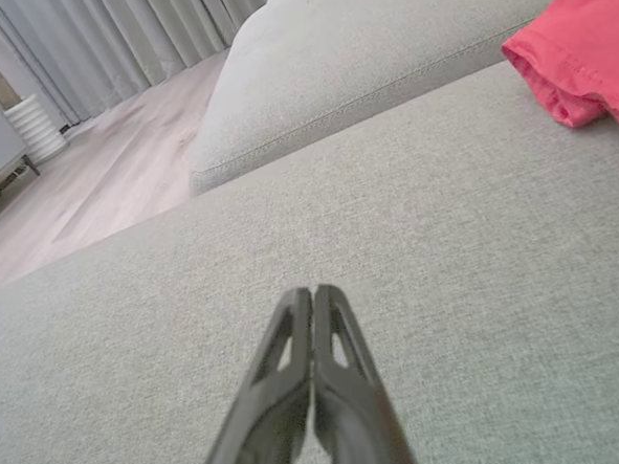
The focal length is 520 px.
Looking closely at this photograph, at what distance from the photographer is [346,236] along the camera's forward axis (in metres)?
0.267

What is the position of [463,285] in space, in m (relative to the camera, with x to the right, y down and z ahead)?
(0.062, 0.022, 0.206)

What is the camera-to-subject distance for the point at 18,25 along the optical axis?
357.2 cm

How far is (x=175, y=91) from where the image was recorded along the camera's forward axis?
3.110 m

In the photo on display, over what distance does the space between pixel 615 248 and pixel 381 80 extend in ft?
1.444

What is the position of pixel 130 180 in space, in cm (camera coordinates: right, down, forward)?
(-69.5, -19.8, 201.8)

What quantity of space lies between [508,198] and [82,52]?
13.108 feet

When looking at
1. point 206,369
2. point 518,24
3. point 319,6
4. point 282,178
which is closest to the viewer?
point 206,369

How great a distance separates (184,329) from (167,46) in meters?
3.714

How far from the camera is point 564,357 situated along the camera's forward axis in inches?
6.46

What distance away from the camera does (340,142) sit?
39.7 centimetres

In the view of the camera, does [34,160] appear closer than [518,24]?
No

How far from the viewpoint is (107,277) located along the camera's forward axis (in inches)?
14.62

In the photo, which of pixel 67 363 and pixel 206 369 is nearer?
pixel 206 369

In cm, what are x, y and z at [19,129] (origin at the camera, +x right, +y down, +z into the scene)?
(-171.0, -60.4, 305.6)

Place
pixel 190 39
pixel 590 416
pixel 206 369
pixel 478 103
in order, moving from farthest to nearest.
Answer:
pixel 190 39, pixel 478 103, pixel 206 369, pixel 590 416

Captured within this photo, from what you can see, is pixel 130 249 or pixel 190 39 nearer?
pixel 130 249

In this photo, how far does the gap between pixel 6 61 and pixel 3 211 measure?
1.482m

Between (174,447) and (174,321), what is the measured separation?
84 millimetres

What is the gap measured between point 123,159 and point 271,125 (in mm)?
1902

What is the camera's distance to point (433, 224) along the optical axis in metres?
0.245

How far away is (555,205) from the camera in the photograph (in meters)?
0.220

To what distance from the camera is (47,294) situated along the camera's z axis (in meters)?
0.402
